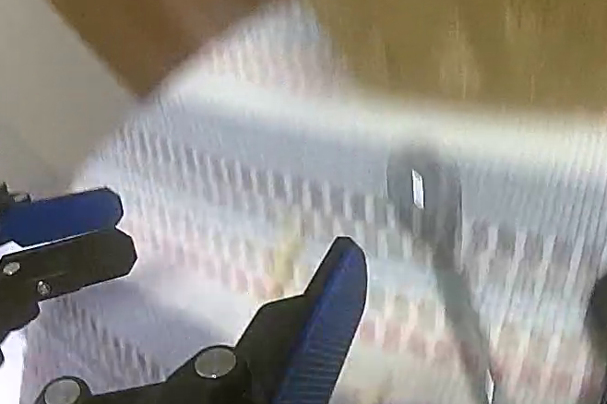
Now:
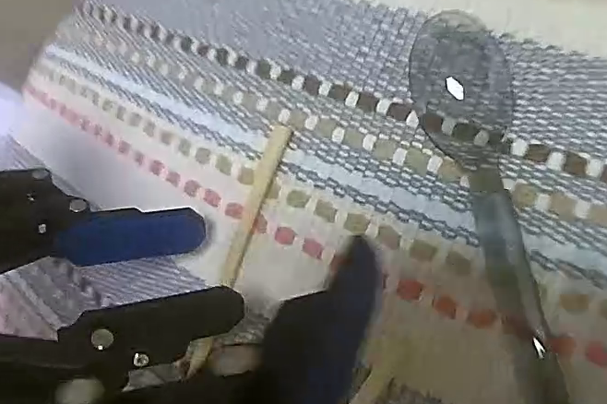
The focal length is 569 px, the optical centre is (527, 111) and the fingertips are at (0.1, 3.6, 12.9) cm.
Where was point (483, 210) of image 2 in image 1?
[442, 276]
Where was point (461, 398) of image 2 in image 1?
out of view
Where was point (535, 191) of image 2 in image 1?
[479, 260]
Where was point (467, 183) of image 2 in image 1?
[430, 256]
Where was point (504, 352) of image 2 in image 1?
[460, 380]
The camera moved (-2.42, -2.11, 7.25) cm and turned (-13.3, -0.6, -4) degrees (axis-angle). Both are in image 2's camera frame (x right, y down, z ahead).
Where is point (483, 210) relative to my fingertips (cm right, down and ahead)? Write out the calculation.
Same point in image 1: (442, 276)
Lens distortion: small
With the camera's turn undone = (442, 276) rotated by (13.3, 0.6, 4) degrees = (445, 134)
Parallax in y = 134 - 210 = -76 px
Pixels from centre = 134 - 111 = 23 px
Depth = (focal length * move down - pixels from centre * move ahead) / parallax = (569 * (-2.11) - 23 * 7.25) / (-76) = (-1200.59 - 166.75) / (-76) = -1367.34 / (-76) = 18.0 cm
Right of the camera = (x - centre x) * depth / focal length = (483 - 527) * 18.0 / 569 = -1.4 cm
Down from the camera = (y - centre y) * depth / focal length = (210 - 111) * 18.0 / 569 = 3.1 cm
Offset = (right, down, depth) - fingertips = (-1.4, 3.1, 18.0) - (0.1, 3.6, 12.9) = (-1.5, -0.5, 5.1) cm
Would closing now pinch that exact spot? no
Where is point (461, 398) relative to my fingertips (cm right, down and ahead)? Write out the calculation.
Same point in image 1: out of view, so can't triangulate
Depth by eye ~ 16.6 cm
Right of the camera ~ -2.1 cm
Down from the camera ~ 9.2 cm
Offset = (right, down, depth) - fingertips = (-2.1, 9.2, 16.6) - (0.1, 3.6, 12.9) = (-2.2, 5.6, 3.7) cm
Would closing now pinch that exact spot? no
